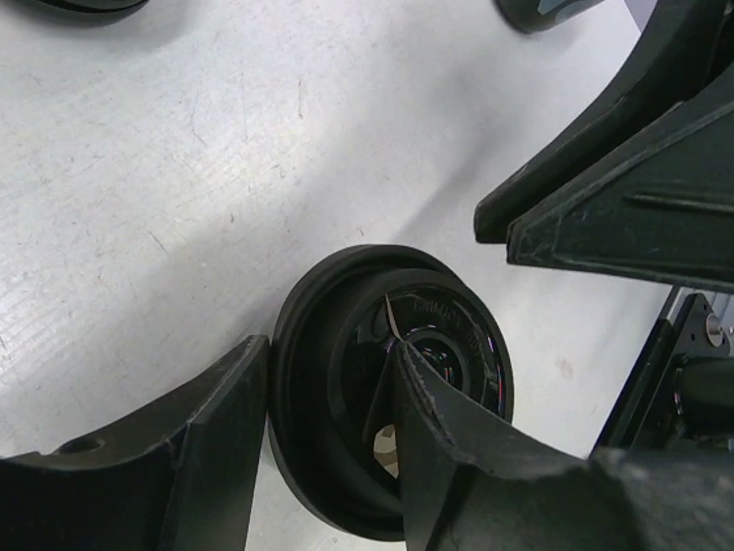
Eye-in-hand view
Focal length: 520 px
the point at (x=59, y=232) depth from viewpoint	0.196 m
the point at (x=35, y=356) z-depth	0.184 m
camera range to the point at (x=423, y=435)	0.086 m
